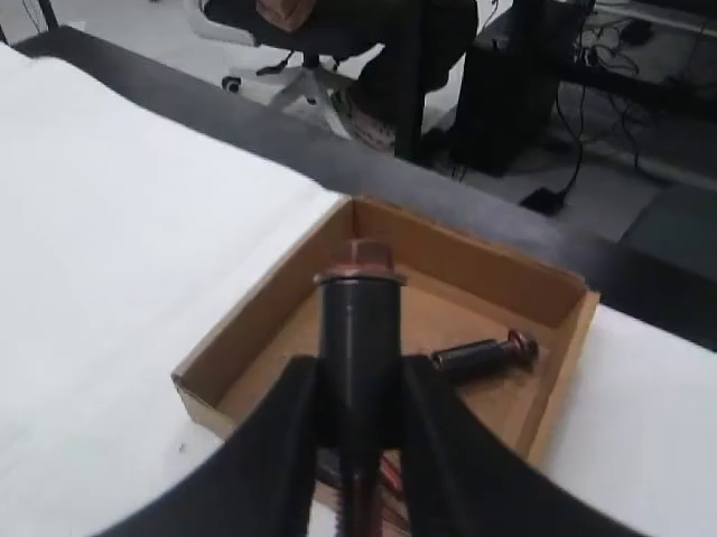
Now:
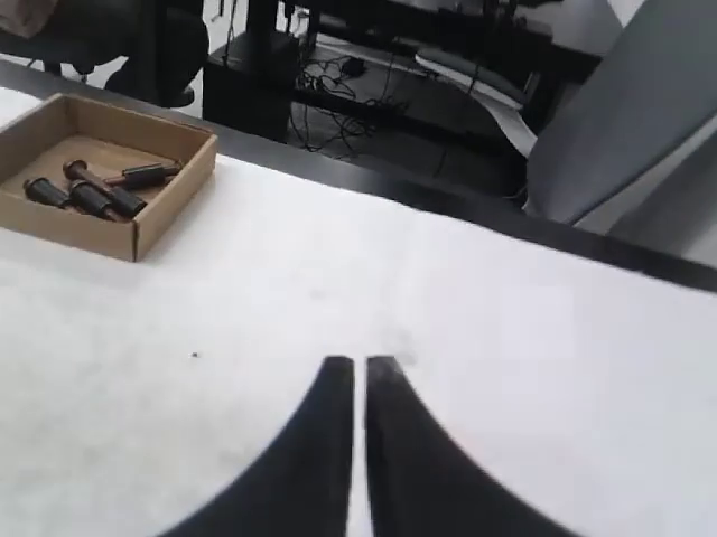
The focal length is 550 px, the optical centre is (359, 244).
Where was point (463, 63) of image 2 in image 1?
out of view
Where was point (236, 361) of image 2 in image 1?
out of view
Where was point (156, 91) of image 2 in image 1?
[416, 90]
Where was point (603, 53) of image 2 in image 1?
out of view
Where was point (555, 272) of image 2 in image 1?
out of view
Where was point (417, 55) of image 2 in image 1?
out of view
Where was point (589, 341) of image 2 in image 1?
out of view
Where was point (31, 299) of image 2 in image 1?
out of view
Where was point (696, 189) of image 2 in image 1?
out of view
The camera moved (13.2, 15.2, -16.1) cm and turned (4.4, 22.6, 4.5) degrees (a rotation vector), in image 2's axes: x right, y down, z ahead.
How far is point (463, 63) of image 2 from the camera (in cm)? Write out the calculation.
Same point in image 1: out of view, so can't triangulate
Estimated depth ≈ 118.9 cm
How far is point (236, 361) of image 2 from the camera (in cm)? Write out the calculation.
Same point in image 1: out of view, so can't triangulate
Estimated depth ≈ 36.7 cm
